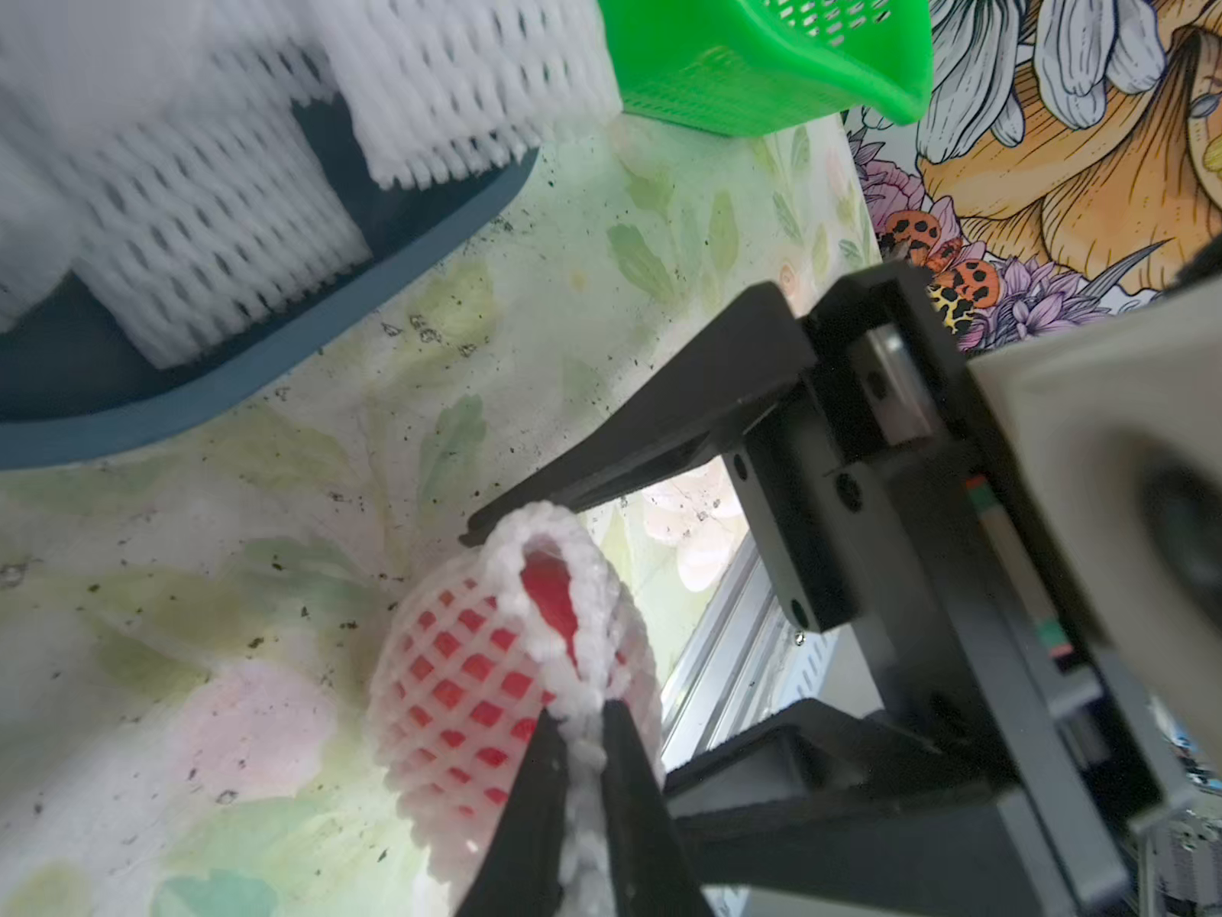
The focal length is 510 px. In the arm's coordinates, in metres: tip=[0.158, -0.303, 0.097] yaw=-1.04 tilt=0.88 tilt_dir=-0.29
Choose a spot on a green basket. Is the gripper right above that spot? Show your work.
Green basket: at (791, 55)
Where the gripper would land: (400, 632)
Error right in the picture ≈ 0.088 m
Error up in the picture ≈ 0.173 m
Picture right, in the arm's axes = (cos(yaw), sin(yaw)) = (cos(-1.04), sin(-1.04)) = (0.506, -0.862)
Picture up, in the arm's axes = (-sin(yaw), cos(yaw)) = (0.862, 0.506)
Move = error right × picture right + error up × picture up = 0.088 × (0.506, -0.862) + 0.173 × (0.862, 0.506) = (0.194, 0.012) m
Goal = tip + move = (0.158, -0.303) + (0.194, 0.012) = (0.352, -0.291) m
Distance to move = √(0.194² + 0.012²) = 0.194 m
Lined up (within 0.02 m)? 0.194 ≥ 0.02, so no
